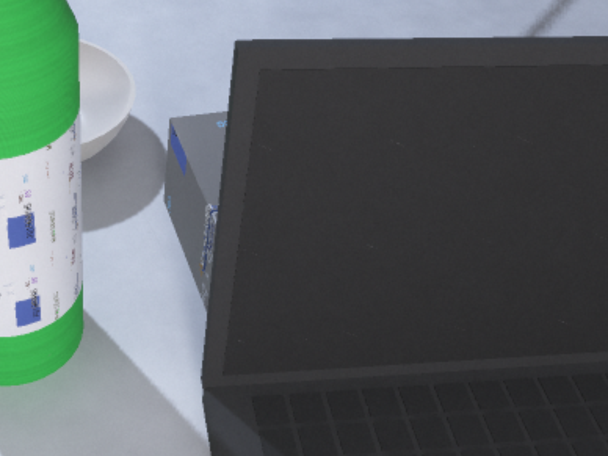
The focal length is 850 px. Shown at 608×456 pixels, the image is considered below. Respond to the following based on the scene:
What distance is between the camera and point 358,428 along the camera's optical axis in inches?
16.79

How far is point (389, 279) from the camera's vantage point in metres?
0.408

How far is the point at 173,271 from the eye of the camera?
0.495 m

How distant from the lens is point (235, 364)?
42.2cm

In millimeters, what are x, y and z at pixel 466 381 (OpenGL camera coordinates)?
(82, -79, -461)

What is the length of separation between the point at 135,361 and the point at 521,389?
0.199 m

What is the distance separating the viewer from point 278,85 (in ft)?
1.069

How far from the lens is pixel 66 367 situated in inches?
17.13

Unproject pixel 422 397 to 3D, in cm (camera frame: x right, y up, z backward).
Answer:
(5.8, -8.5, -44.7)

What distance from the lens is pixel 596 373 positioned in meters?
0.479

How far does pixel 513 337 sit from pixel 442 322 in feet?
0.143

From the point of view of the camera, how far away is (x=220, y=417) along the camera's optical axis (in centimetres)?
41.7
